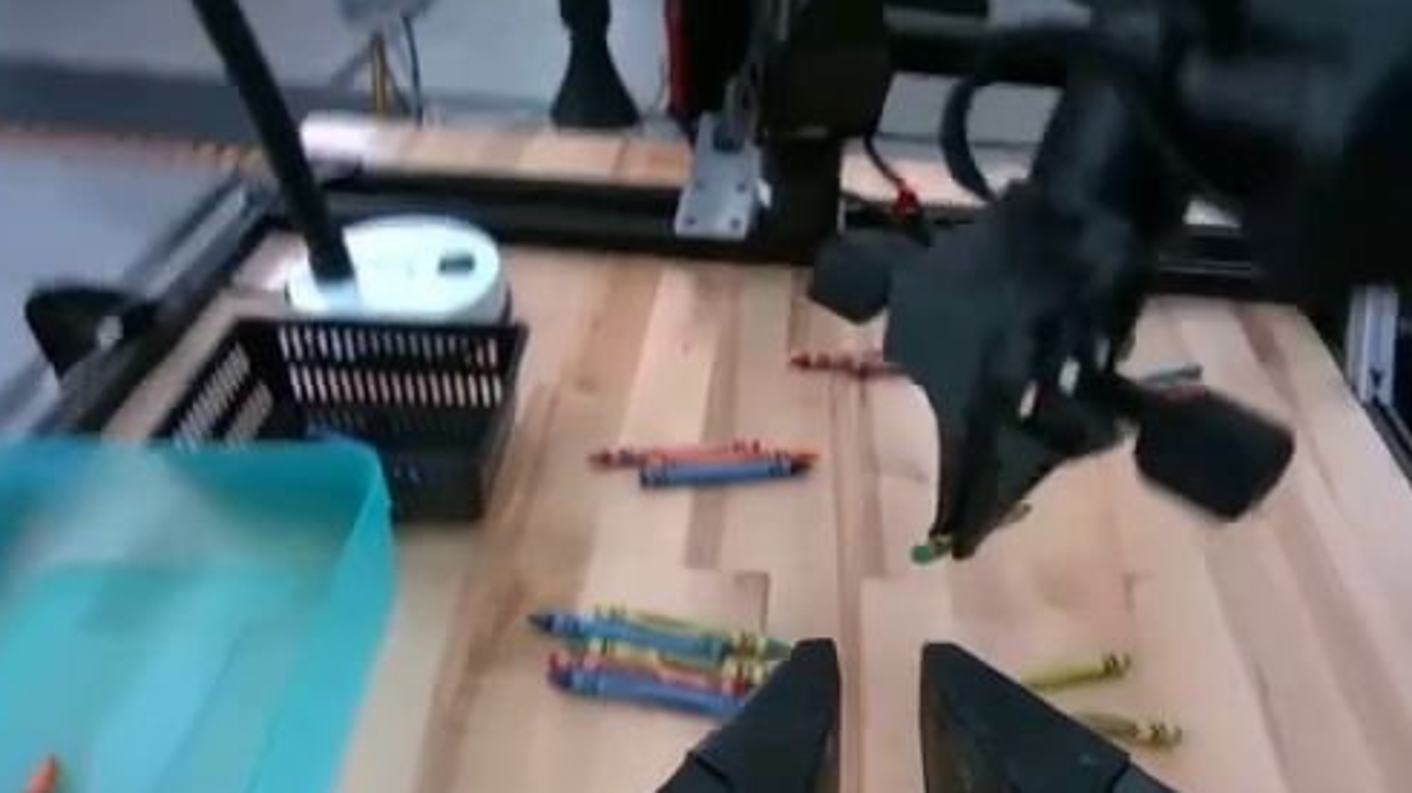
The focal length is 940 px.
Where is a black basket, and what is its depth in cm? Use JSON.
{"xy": [404, 386], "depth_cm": 51.2}
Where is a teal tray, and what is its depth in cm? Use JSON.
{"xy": [136, 593], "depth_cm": 41.9}
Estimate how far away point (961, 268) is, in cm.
30.4
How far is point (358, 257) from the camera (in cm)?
56.8
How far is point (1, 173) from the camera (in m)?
2.315
